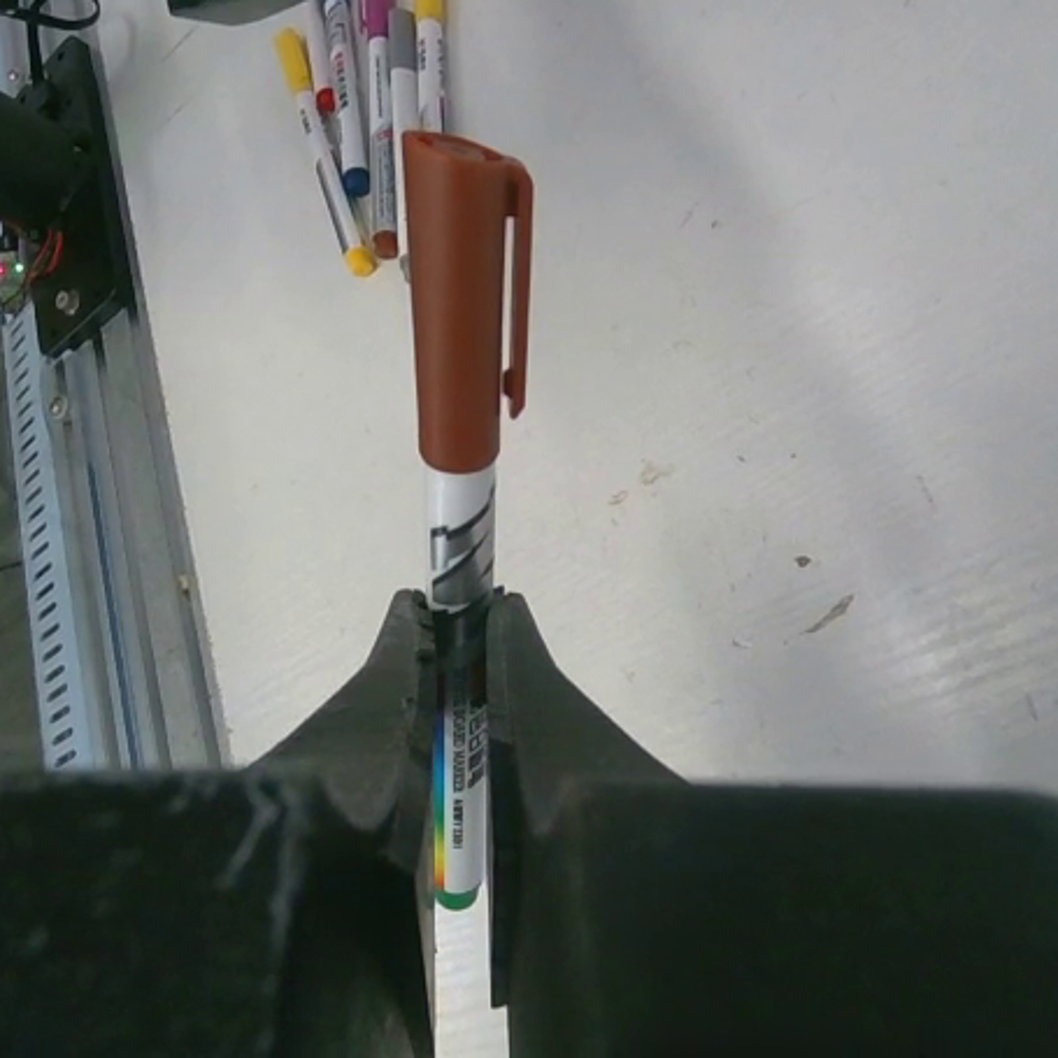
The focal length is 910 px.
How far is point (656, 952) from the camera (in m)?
0.031
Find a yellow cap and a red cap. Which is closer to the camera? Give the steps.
Yellow cap: pixel (289, 45), depth: about 40.4 cm
Red cap: pixel (463, 187), depth: about 10.0 cm
Compare the depths: 10.0 < 40.4
Closer to the camera: red cap
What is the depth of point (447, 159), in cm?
9.8
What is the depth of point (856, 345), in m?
0.253
